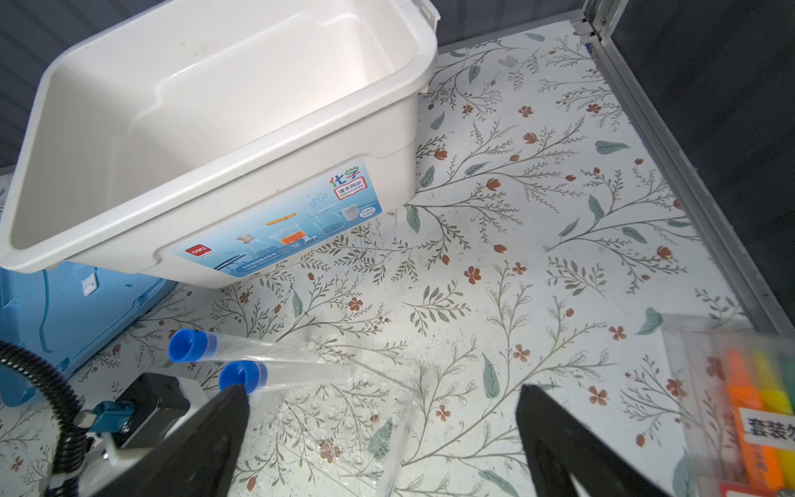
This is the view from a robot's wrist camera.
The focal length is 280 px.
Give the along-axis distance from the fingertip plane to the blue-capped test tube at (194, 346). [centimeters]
4.5 centimeters
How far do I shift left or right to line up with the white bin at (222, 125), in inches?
8.2 inches left
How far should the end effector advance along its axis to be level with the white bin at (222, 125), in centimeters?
33.6 centimeters
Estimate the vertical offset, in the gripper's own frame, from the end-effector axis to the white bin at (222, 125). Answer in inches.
2.0 inches up
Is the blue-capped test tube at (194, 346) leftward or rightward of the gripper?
left
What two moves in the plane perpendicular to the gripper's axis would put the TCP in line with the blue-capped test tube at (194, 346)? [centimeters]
9.6 centimeters left; 2.2 centimeters down
